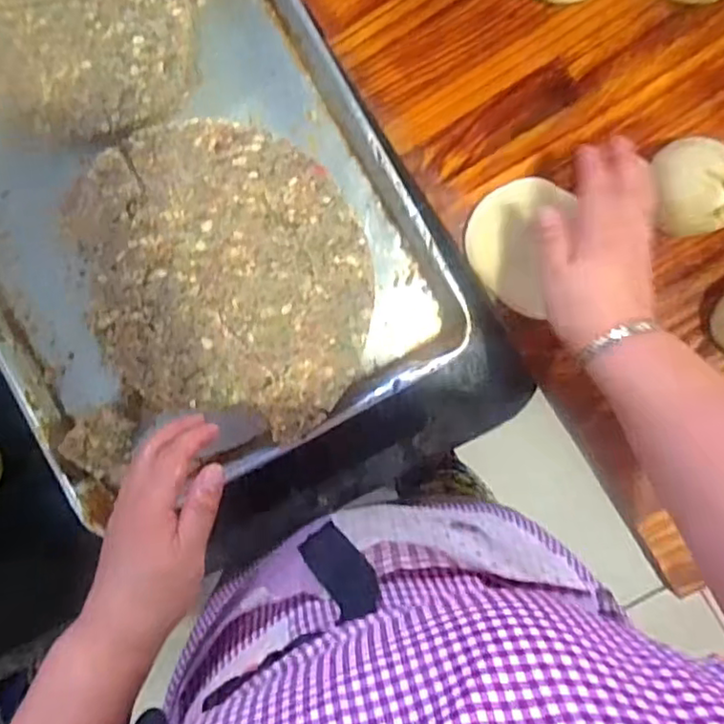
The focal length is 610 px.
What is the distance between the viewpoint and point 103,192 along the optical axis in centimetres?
50.9

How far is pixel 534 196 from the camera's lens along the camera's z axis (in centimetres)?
53.1

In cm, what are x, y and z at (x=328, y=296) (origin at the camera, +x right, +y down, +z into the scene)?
(-3.1, -5.8, 52.7)

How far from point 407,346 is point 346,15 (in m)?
0.309

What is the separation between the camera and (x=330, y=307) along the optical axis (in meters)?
0.529

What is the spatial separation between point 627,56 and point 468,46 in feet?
0.448

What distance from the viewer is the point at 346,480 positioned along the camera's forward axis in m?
0.618

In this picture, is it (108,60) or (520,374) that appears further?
(520,374)

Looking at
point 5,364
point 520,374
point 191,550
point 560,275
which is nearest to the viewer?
point 191,550

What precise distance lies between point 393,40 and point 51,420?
478 millimetres

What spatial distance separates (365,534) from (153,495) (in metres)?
0.163

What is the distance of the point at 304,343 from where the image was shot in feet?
1.753

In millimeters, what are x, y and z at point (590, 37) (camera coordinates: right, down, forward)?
(197, -283, 529)

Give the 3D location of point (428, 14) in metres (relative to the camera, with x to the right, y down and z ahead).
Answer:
(0.060, -0.314, 0.526)

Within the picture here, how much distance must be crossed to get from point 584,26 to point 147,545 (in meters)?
0.544

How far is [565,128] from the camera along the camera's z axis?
1.770 ft

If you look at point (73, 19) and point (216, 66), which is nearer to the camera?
point (73, 19)

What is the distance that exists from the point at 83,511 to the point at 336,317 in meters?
0.295

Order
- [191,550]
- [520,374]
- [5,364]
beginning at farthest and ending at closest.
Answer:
[520,374] → [5,364] → [191,550]

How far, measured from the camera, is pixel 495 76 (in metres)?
0.532

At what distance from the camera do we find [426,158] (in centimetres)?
53.6

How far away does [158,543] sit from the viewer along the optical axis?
0.392 meters
